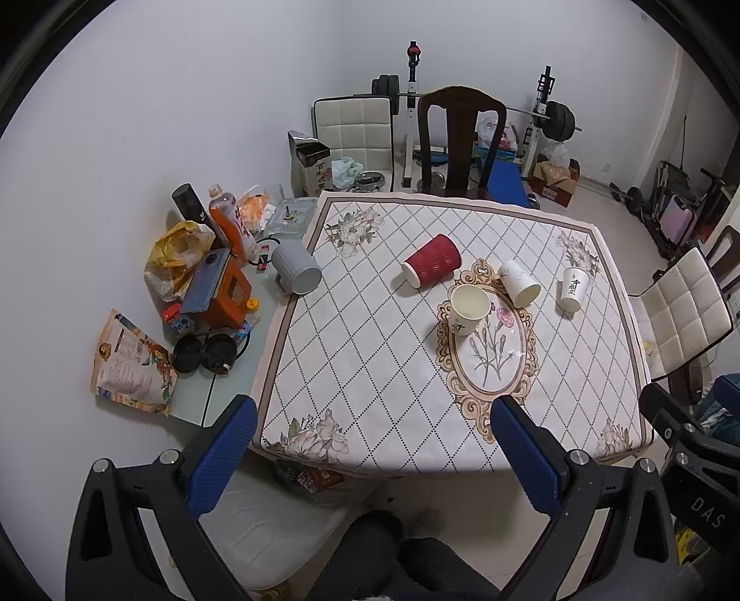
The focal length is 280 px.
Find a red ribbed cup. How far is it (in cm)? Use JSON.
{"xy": [433, 266], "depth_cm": 56.2}
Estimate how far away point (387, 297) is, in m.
0.601
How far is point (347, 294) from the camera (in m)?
0.610
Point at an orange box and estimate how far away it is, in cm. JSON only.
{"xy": [226, 296], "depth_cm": 52.2}
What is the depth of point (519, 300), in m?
0.542
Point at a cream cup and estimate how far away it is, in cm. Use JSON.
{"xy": [467, 309], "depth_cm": 49.1}
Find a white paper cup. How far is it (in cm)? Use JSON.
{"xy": [521, 283], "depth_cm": 52.4}
